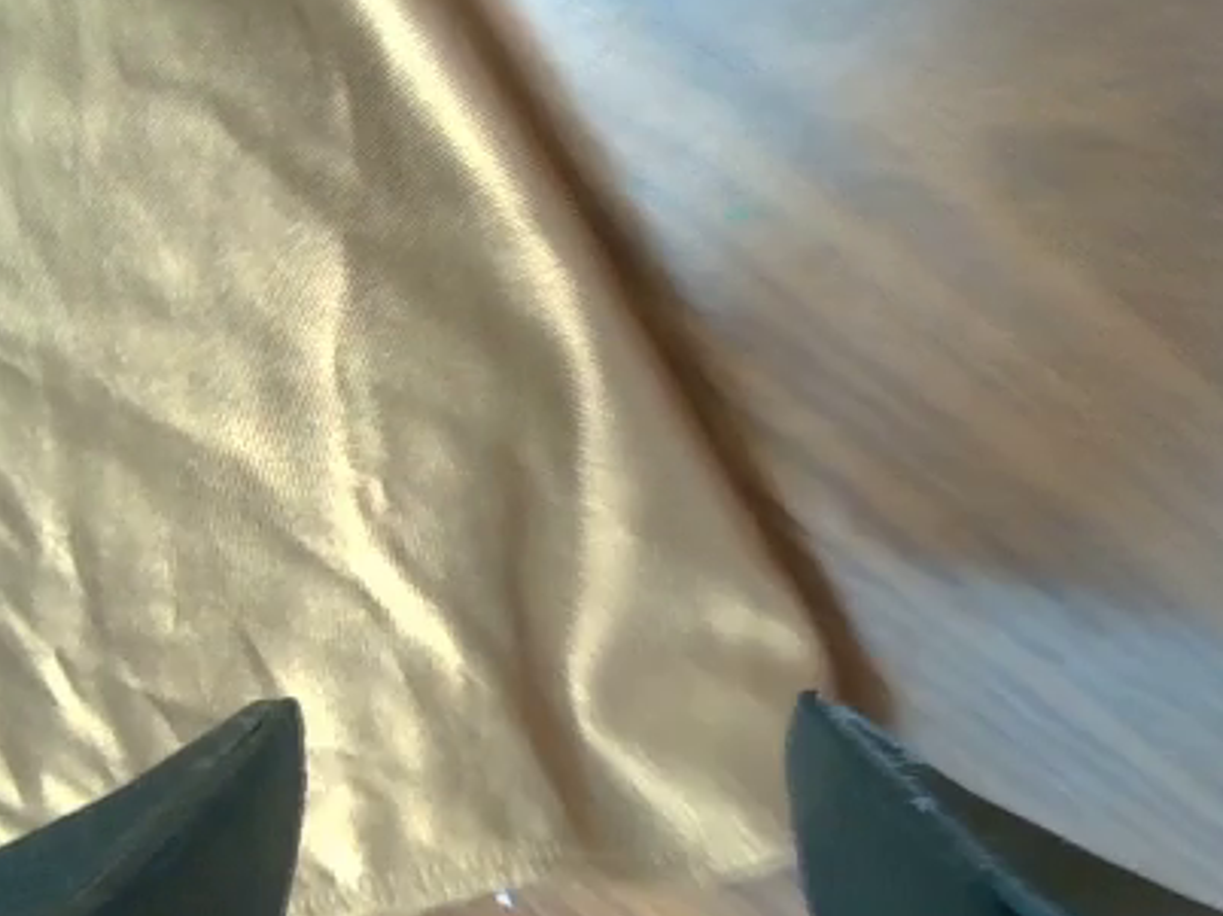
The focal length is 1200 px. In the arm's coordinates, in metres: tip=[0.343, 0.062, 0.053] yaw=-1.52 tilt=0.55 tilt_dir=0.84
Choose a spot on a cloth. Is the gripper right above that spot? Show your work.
Cloth: pixel (74, 248)
Where the gripper would land: (661, 567)
Error right in the picture ≈ -0.110 m
Error up in the picture ≈ 0.039 m
Picture right, in the arm's axes = (cos(yaw), sin(yaw)) = (cos(-1.52), sin(-1.52)) = (0.051, -0.999)
Picture up, in the arm's axes = (-sin(yaw), cos(yaw)) = (0.999, 0.051)
Move = error right × picture right + error up × picture up = -0.110 × (0.051, -0.999) + 0.039 × (0.999, 0.051) = (0.033, 0.112) m
Goal = tip + move = (0.343, 0.062) + (0.033, 0.112) = (0.376, 0.174) m
Length of the move = √(0.033² + 0.112²) = 0.117 m
Lined up (within 0.02 m)? 0.117 ≥ 0.02, so no
